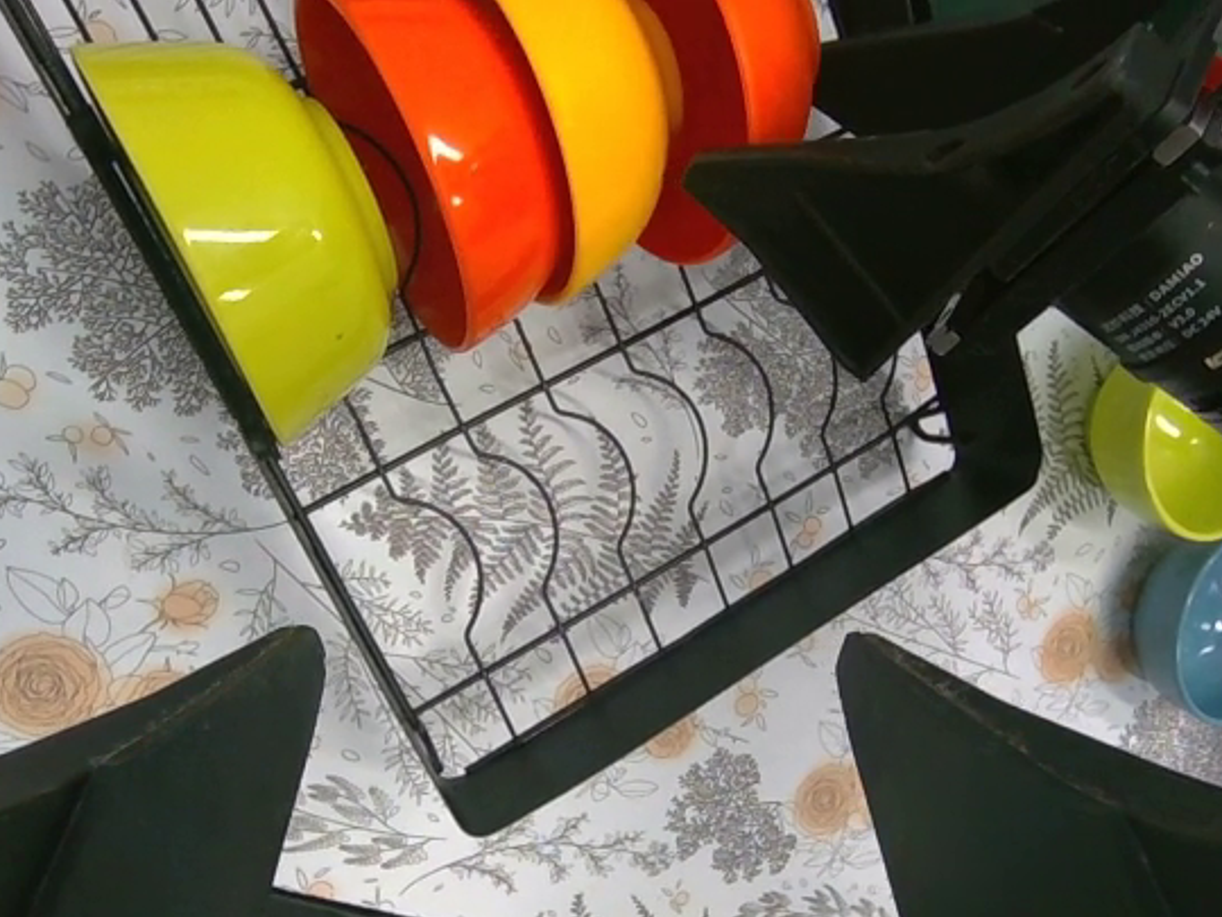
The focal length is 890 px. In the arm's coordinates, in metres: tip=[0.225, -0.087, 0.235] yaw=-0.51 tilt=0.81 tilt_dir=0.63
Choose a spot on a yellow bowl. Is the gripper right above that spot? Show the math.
Yellow bowl: at (254, 184)
Spot straight below the gripper: (359, 509)
Gap right in the image ≈ -0.040 m
Gap up in the image ≈ 0.092 m
Image right, in the arm's axes = (cos(yaw), sin(yaw)) = (cos(-0.51), sin(-0.51)) = (0.873, -0.488)
Image up, in the arm's axes = (-sin(yaw), cos(yaw)) = (0.488, 0.873)
Move = gap right · image right + gap up · image up = -0.040 · (0.873, -0.488) + 0.092 · (0.488, 0.873) = (0.010, 0.100) m
Target = tip + move = (0.225, -0.087) + (0.010, 0.100) = (0.235, 0.013) m
Length of the move = √(0.010² + 0.100²) = 0.100 m
Lined up (within 0.02 m)? 0.100 ≥ 0.02, so no
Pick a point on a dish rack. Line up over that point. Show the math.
Dish rack: at (582, 542)
Spot straight below the gripper: (359, 509)
Gap right in the image ≈ 0.094 m
Gap up in the image ≈ -0.018 m
Image right, in the arm's axes = (cos(yaw), sin(yaw)) = (cos(-0.51), sin(-0.51)) = (0.873, -0.488)
Image up, in the arm's axes = (-sin(yaw), cos(yaw)) = (0.488, 0.873)
Move = gap right · image right + gap up · image up = 0.094 · (0.873, -0.488) + (-0.018) · (0.488, 0.873) = (0.073, -0.062) m
Target = tip + move = (0.225, -0.087) + (0.073, -0.062) = (0.298, -0.149) m
Length of the move = √(0.073² + (-0.062)²) = 0.096 m
Lined up before the move (within 0.02 m)? 0.096 ≥ 0.02, so no
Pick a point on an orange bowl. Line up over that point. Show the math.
Orange bowl: at (419, 73)
Spot straight below the gripper: (359, 509)
Gap right in the image ≈ -0.001 m
Gap up in the image ≈ 0.122 m
Image right, in the arm's axes = (cos(yaw), sin(yaw)) = (cos(-0.51), sin(-0.51)) = (0.873, -0.488)
Image up, in the arm's axes = (-sin(yaw), cos(yaw)) = (0.488, 0.873)
Move = gap right · image right + gap up · image up = -0.001 · (0.873, -0.488) + 0.122 · (0.488, 0.873) = (0.059, 0.107) m
Target = tip + move = (0.225, -0.087) + (0.059, 0.107) = (0.284, 0.020) m
Length of the move = √(0.059² + 0.107²) = 0.122 m
Lined up before the move (within 0.02 m)? 0.122 ≥ 0.02, so no
